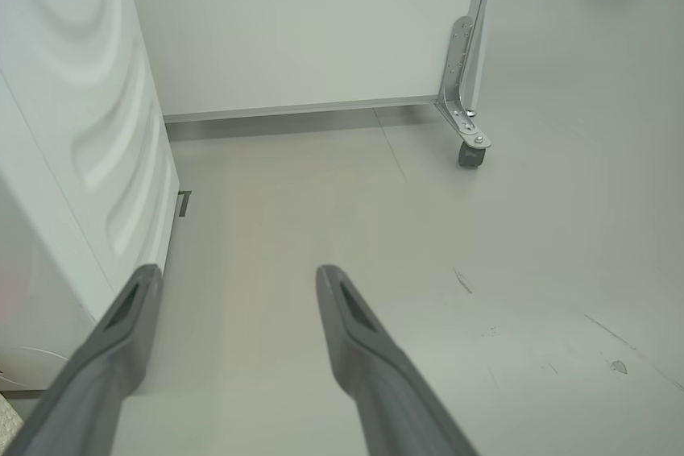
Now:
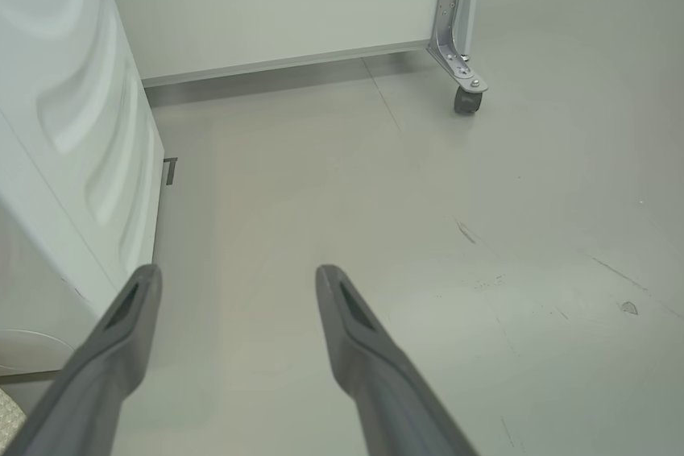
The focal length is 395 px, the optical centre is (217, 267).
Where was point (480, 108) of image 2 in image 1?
[483, 163]
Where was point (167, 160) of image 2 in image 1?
[181, 193]
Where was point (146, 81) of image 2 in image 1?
[167, 118]
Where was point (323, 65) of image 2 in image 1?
[336, 112]
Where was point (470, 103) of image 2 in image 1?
[474, 158]
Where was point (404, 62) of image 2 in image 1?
[413, 114]
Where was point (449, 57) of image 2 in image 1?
[455, 113]
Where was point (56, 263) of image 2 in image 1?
[75, 288]
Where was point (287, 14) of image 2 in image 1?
[303, 66]
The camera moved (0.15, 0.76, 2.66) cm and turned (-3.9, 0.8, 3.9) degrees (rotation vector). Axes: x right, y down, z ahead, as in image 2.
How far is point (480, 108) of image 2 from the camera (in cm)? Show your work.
In image 1: (483, 163)
Lens distortion: too large to triangulate
Estimated depth: about 71.8 cm
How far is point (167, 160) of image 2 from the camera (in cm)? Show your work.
In image 1: (181, 193)
Lens distortion: small
Corrected for the turn = (181, 193) rotated by (3.9, -0.8, -3.9) degrees = (169, 168)
Disparity in y = 168 - 160 = 8 px, too small to triangulate
Estimated depth: about 77.9 cm
